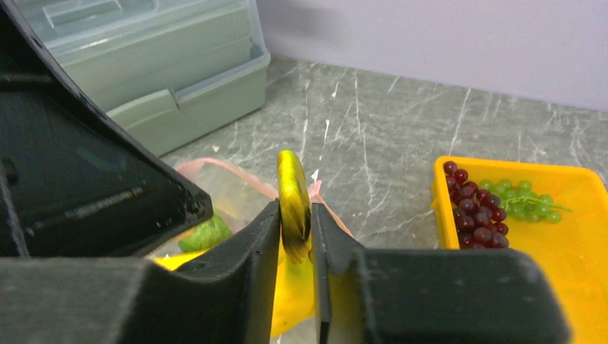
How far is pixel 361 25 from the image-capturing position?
591mm

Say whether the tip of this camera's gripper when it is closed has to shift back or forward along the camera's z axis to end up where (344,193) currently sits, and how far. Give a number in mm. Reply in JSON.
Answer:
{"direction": "forward", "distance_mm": 350}

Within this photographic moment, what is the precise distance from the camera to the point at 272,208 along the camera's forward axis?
0.136 metres

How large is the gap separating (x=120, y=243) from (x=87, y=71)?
0.357m

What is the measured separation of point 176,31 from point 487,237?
0.473 meters

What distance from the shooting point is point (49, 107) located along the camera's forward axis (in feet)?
0.298

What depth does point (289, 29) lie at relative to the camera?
2.066 ft

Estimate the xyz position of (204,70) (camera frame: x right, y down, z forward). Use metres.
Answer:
(-0.157, -0.149, 0.463)

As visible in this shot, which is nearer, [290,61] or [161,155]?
[161,155]

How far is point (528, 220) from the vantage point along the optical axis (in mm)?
465

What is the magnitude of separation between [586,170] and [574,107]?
24.0cm

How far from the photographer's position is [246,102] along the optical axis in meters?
0.545

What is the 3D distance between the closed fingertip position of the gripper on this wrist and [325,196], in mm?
348

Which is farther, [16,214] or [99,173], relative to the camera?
[99,173]

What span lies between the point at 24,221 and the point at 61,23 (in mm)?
406

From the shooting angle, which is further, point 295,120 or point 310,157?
point 295,120

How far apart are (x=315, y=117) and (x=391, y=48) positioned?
21.0cm

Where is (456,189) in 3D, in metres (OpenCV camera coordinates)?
(0.216, 0.028, 0.456)

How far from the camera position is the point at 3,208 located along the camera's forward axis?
74mm

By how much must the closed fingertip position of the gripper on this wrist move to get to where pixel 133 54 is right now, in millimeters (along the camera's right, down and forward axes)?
(-216, -165, 238)

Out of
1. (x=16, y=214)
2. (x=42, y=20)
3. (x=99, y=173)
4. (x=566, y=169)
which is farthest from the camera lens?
(x=566, y=169)

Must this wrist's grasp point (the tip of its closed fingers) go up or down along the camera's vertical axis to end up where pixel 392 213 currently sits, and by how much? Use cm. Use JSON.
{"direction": "down", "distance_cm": 4.9}

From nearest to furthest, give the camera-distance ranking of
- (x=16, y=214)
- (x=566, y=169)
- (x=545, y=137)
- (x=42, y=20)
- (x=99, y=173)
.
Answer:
(x=16, y=214) < (x=99, y=173) < (x=42, y=20) < (x=566, y=169) < (x=545, y=137)

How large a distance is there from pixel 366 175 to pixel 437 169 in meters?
0.113

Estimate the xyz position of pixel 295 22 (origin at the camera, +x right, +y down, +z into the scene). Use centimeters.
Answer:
(-2.7, -29.3, 61.3)

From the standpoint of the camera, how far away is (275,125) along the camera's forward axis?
572 mm

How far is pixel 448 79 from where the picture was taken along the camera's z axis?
0.647 metres
